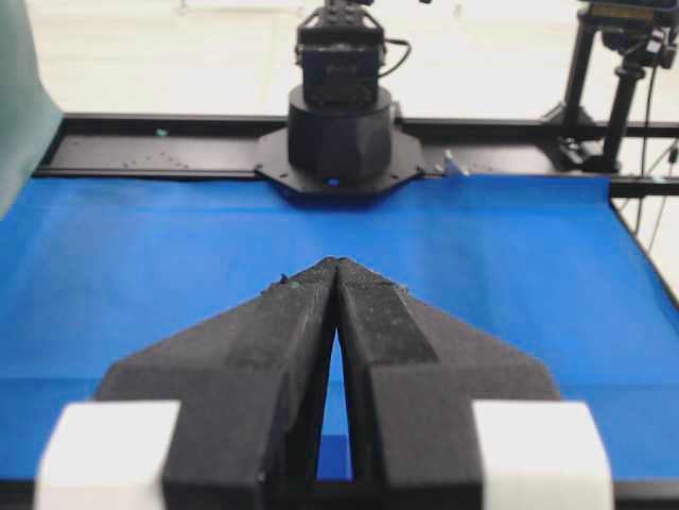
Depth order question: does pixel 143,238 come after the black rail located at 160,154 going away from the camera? No
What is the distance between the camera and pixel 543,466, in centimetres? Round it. 7 centimetres
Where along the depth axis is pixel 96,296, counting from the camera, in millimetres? 618 millimetres
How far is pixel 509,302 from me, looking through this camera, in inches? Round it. 24 inches
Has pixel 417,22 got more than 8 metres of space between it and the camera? No
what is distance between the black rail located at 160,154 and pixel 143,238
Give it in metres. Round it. 0.20 metres
